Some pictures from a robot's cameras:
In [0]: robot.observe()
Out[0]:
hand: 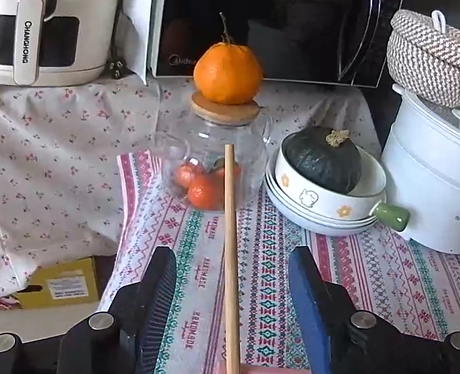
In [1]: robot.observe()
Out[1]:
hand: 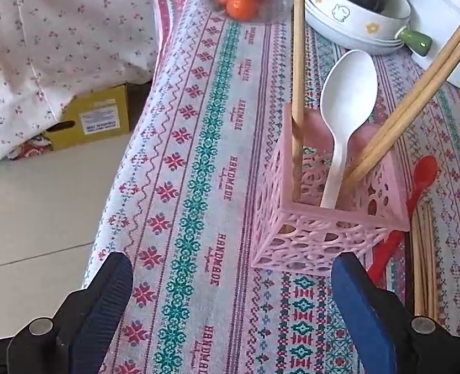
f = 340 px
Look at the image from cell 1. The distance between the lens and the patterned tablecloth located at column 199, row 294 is nine inches.
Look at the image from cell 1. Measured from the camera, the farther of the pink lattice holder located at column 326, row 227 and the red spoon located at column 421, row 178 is the red spoon.
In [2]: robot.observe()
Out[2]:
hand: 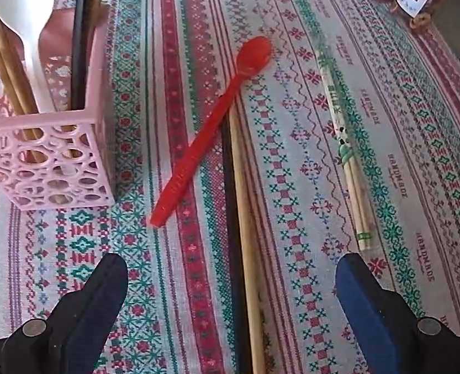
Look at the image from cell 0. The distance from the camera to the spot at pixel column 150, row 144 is twenty-two inches.
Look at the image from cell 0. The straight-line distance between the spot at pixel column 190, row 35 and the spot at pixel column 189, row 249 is eleven inches.
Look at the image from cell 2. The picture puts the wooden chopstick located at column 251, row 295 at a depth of eight inches.
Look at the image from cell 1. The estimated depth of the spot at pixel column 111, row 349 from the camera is eight inches.
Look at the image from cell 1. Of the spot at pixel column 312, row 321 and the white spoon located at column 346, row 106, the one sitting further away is the spot at pixel column 312, row 321.
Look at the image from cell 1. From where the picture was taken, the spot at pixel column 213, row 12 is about sixteen inches away.
